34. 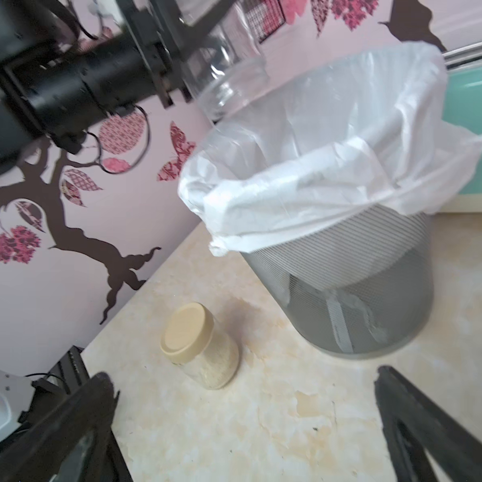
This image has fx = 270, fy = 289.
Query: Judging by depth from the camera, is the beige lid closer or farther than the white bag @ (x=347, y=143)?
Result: farther
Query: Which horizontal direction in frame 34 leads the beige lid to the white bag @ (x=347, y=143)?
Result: right
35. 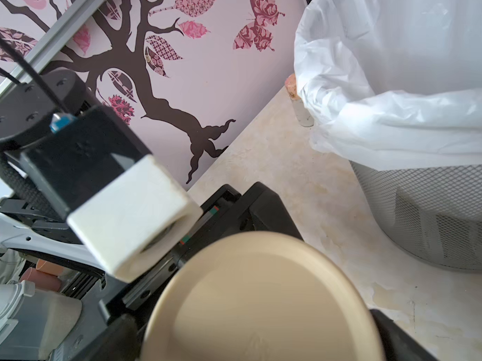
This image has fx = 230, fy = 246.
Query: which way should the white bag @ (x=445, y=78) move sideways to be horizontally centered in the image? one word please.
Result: left
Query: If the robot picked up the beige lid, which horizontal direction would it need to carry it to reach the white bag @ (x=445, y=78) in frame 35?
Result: right
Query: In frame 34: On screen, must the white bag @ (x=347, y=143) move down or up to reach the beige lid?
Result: down
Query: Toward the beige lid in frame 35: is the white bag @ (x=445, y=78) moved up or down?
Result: down
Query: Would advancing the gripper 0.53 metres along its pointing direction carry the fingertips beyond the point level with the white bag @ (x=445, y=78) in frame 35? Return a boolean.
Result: true
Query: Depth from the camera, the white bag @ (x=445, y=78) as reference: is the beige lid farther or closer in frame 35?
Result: closer
